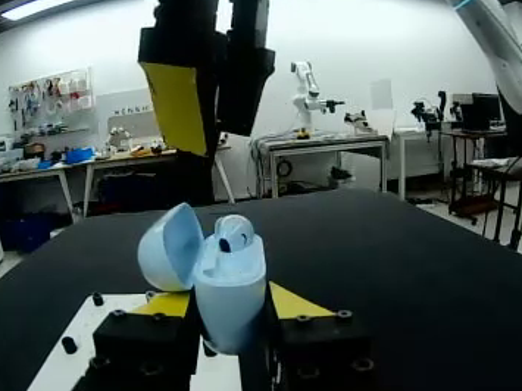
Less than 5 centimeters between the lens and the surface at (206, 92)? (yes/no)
No.
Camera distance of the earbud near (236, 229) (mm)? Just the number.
118
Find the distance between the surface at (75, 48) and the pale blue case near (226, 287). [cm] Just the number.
356.1
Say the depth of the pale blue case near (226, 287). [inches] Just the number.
3.7
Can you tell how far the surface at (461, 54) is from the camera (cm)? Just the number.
304.5
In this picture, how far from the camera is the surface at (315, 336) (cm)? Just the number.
7.6
